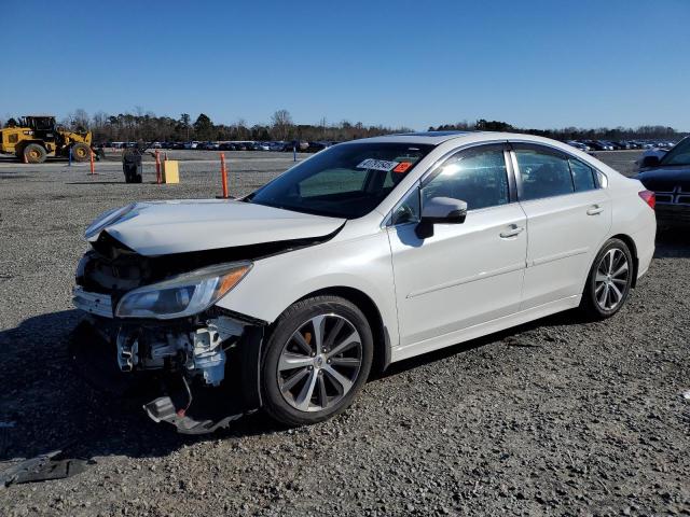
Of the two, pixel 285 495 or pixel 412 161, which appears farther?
pixel 412 161

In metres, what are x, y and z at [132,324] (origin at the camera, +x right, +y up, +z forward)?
(-1.12, -0.35, 3.19)

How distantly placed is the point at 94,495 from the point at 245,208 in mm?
2040

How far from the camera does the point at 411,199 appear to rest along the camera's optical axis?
3.96 meters

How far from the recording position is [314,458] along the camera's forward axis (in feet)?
10.5

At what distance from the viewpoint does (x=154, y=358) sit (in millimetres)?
3168

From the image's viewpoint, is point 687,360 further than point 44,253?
No

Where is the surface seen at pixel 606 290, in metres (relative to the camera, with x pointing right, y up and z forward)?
(2.25, -0.27, 5.25)

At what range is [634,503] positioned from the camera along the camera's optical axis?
2770mm

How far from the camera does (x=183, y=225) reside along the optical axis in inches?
136

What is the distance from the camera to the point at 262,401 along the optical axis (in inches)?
129

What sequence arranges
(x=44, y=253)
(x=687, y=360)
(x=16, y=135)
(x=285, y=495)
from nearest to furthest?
(x=285, y=495) < (x=687, y=360) < (x=44, y=253) < (x=16, y=135)

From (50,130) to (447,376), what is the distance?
3645 centimetres

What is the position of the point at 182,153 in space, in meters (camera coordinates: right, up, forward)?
(-17.58, 11.39, 65.94)

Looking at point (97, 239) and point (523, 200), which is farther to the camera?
point (523, 200)

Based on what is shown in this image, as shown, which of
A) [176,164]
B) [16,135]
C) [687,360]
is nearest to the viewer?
[687,360]

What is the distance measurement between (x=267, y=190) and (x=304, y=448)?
227cm

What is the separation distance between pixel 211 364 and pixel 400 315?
48.3 inches

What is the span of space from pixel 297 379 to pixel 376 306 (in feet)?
2.14

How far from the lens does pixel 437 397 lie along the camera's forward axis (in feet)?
12.7

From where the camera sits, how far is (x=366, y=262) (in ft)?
11.8

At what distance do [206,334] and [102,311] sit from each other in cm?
71

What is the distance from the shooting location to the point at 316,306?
3.38 m
